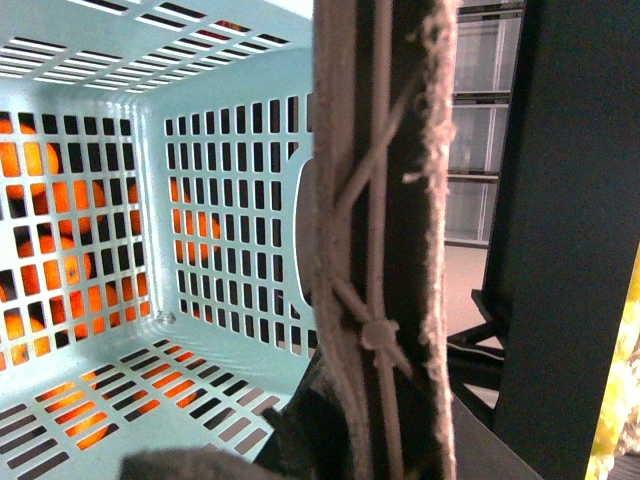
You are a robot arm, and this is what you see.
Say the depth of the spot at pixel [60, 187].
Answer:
28.9 centimeters
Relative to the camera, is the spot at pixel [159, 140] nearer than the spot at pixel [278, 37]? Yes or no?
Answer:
no
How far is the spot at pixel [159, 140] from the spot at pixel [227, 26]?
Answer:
16.5 centimeters
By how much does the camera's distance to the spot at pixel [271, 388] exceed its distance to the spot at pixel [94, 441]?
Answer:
4.9 centimeters
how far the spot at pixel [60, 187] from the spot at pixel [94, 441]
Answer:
17.8 centimeters
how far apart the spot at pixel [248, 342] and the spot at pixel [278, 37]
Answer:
23.5 centimeters
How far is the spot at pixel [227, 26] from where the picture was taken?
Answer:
19.8 centimeters
